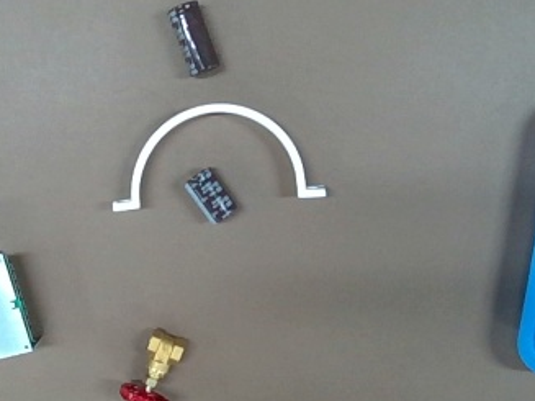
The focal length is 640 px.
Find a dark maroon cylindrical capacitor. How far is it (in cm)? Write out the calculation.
Pixel: (188, 22)
Edge pixels: (181, 4), (205, 72)
Apparent size = √((205 - 181)² + (72 - 4)²) = 72 px
Real size ≈ 6.2 cm
Distance = focal length · real size / apparent size = 640 · 6.2 / 72 = 55.1 cm
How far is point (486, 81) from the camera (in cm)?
58.6
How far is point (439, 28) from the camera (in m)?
0.578
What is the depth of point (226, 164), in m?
0.606
